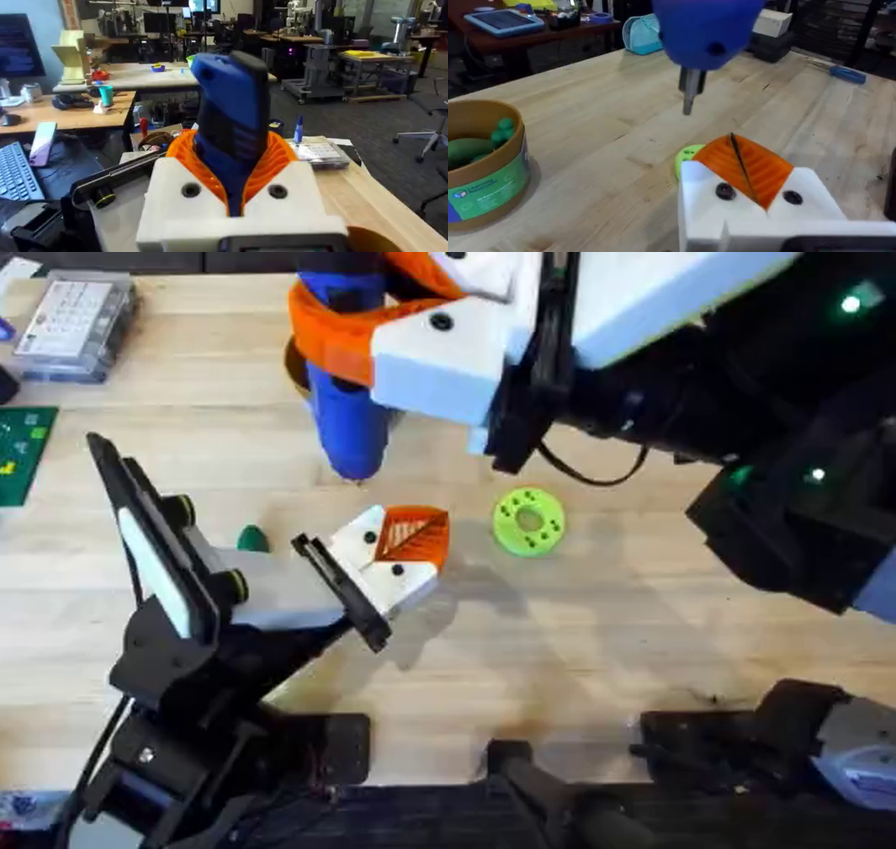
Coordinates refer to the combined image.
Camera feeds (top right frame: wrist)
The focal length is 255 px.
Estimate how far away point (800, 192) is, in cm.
11.0
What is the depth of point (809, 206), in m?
0.10
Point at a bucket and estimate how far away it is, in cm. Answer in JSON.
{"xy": [483, 164], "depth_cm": 25.3}
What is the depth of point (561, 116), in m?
0.47
